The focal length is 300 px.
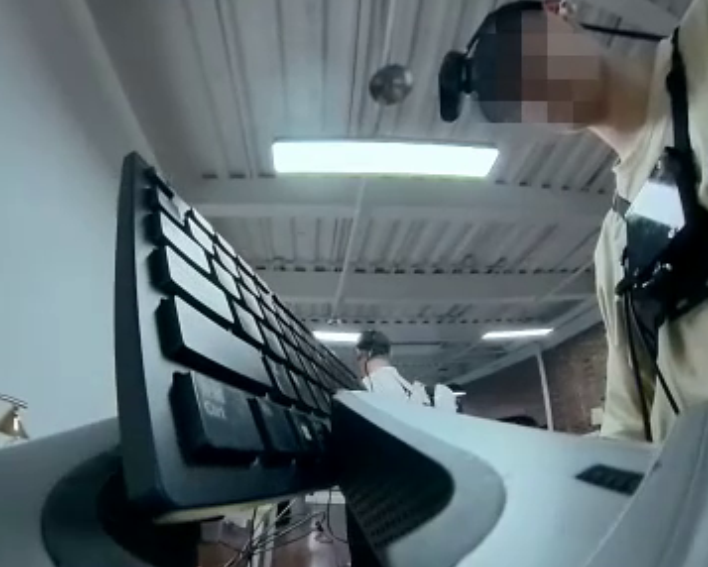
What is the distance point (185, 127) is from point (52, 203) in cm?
124.3

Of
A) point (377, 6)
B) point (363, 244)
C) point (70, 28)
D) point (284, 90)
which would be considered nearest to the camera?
point (70, 28)

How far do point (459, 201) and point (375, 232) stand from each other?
955 mm

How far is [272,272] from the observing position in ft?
12.286

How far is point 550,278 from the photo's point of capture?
4254 mm

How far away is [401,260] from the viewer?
3.708 m

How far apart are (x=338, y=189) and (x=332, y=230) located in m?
0.794

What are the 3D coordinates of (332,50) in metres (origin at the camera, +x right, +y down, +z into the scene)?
(-0.065, -1.362, 1.470)

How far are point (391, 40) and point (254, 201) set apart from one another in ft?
4.871

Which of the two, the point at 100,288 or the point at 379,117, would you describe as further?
the point at 379,117

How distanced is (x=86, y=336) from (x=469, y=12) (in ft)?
9.158

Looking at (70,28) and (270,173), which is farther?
(270,173)

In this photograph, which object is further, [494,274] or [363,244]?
[494,274]

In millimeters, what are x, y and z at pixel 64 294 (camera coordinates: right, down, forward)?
(-1353, 98, 1021)

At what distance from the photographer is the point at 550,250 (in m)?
3.646

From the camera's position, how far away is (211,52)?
4.412ft

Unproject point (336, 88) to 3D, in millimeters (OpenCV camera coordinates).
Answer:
(-66, -1248, 1702)

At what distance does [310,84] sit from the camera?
1.654 m

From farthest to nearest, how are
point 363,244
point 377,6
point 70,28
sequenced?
point 363,244 → point 377,6 → point 70,28

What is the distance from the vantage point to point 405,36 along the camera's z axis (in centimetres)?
144.0

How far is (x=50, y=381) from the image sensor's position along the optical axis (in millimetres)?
938

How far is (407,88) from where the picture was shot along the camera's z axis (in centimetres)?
115.7

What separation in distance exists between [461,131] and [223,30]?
5.832 feet
